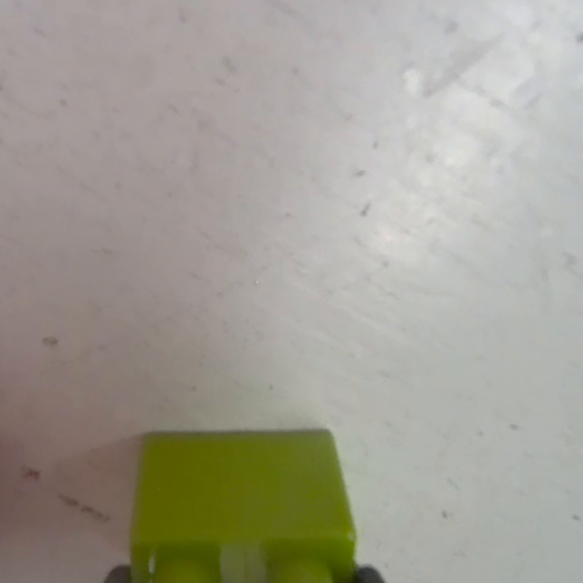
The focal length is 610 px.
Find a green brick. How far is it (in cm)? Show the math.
Pixel: (244, 536)
Edge pixels: (133, 569), (354, 565)
Apparent span = √((354 − 133)² + (569 − 565)²) = 221 px
Actual span ≈ 3.1 cm
Distance = focal length × actual span ÷ apparent span = 610 × 3.1 ÷ 221 = 8.6 cm
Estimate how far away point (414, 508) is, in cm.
10.7
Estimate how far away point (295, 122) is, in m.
0.076
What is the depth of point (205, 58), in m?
0.073
